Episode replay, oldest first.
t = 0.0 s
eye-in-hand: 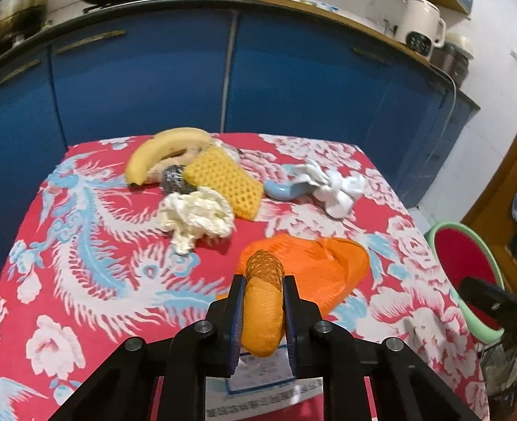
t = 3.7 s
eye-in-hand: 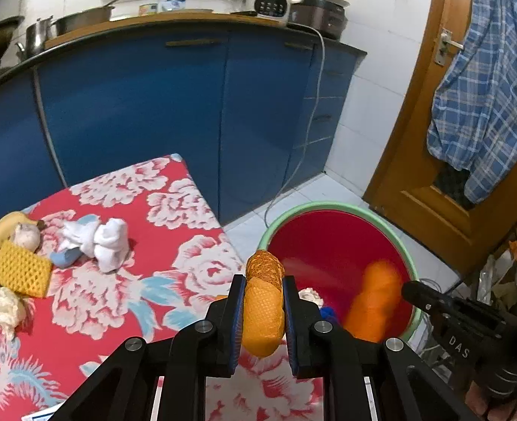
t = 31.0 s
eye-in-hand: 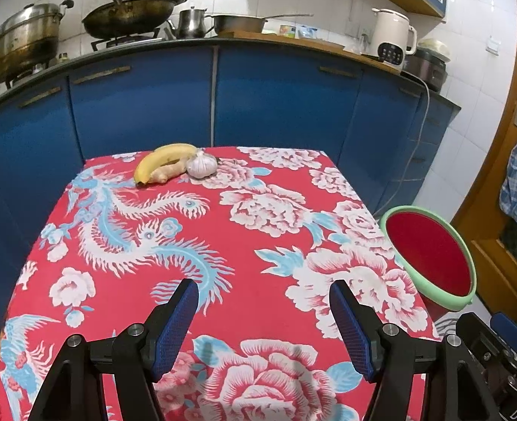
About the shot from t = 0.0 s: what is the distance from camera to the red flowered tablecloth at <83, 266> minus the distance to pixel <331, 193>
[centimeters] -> -7.5
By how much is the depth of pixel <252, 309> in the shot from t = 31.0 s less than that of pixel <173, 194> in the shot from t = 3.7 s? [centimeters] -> 9.8
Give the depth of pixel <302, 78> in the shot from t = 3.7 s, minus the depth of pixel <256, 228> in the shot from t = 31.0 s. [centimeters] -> 44.7
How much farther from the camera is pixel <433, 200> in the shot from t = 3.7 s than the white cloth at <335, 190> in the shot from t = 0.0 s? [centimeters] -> 64.9
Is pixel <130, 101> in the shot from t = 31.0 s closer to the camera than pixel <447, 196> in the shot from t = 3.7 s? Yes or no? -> yes
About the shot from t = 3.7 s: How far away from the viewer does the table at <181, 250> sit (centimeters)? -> 25.0
